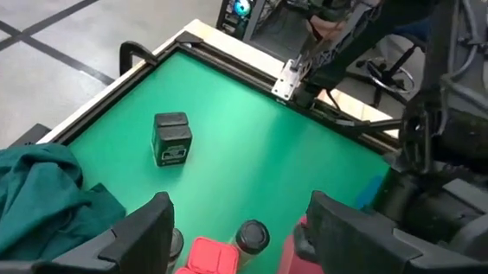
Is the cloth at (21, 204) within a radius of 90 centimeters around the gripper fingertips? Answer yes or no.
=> yes
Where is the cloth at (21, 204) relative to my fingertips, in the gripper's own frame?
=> left by 26.6 centimeters, down by 12.8 centimeters and forward by 22.8 centimeters
